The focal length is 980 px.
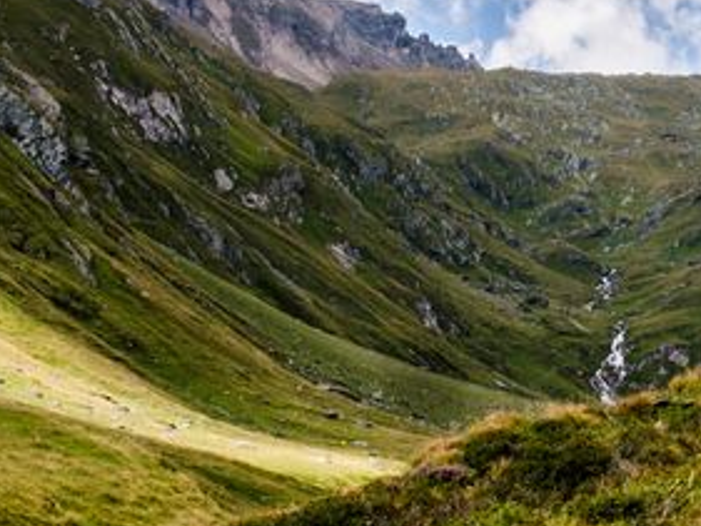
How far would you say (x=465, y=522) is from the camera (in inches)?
899

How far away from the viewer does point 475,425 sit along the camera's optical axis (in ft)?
102

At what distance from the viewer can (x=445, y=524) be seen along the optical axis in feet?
77.3

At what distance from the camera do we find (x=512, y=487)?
25.0 meters

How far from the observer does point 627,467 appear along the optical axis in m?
23.7

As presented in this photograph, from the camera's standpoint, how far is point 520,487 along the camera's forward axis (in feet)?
81.7

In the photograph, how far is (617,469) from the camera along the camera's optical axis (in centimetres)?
2394

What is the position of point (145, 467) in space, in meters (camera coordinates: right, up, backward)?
(-11.30, -12.23, -66.81)

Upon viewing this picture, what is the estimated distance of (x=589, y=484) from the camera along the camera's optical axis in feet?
78.0

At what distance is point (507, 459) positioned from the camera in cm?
2690
